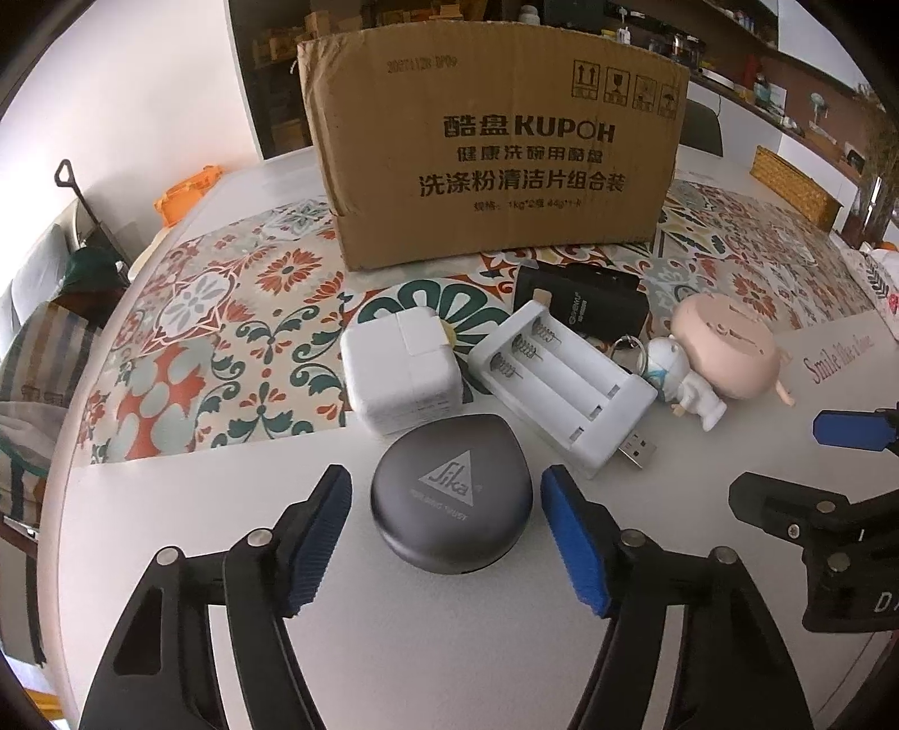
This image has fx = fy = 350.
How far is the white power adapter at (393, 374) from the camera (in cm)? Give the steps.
True size ≈ 4.4 cm
Endpoints: (347, 390), (454, 354)
Size in pixels = sqrt((454 - 347)^2 + (390 - 354)^2) = 113 px
Depth = focal length * true size / size in pixels = 350 * 4.4 / 113 = 13.6 cm
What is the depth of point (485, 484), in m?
0.10
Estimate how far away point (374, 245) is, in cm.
19.6
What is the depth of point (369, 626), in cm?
10.0
